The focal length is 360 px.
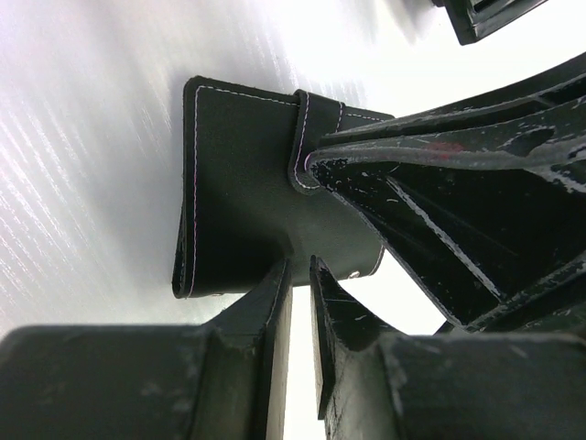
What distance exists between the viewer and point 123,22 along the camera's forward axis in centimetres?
11.0

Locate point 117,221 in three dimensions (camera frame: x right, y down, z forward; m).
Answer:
(-0.060, 0.000, 0.119)

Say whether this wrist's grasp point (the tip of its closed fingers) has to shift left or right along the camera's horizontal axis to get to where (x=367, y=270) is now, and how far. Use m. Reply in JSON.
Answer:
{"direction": "right", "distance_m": 0.036}

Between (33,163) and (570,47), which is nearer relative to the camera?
(33,163)

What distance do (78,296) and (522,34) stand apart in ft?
1.095

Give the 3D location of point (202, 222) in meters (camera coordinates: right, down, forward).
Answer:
(-0.034, 0.001, 0.129)

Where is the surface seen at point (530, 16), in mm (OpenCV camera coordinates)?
(180, -158, 274)

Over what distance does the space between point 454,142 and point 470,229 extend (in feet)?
0.095

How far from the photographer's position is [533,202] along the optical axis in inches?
3.55

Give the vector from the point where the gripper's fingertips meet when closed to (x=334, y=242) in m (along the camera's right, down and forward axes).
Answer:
(0.017, -0.009, 0.020)

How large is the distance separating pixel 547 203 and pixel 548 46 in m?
0.302

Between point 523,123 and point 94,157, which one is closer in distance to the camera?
point 523,123

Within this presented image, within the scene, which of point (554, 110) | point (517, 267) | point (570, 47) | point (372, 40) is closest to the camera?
point (554, 110)

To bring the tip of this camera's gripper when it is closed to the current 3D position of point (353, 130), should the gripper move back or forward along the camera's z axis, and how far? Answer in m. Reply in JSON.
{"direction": "back", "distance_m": 0.019}

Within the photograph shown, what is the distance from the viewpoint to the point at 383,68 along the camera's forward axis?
18.5 centimetres

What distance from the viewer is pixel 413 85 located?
0.202 meters

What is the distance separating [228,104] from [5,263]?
84 millimetres

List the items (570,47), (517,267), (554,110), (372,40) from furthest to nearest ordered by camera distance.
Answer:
1. (570,47)
2. (372,40)
3. (517,267)
4. (554,110)

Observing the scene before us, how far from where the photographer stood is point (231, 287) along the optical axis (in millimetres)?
143

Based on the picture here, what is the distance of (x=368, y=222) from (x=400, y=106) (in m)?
0.098

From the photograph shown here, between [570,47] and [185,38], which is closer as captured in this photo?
[185,38]

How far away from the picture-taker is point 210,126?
0.124 m

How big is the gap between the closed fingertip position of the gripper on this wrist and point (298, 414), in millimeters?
97

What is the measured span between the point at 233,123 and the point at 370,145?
4.9 centimetres

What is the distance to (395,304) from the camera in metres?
0.231

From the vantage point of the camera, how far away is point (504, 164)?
0.259 ft

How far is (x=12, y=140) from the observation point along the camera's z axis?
0.323 ft
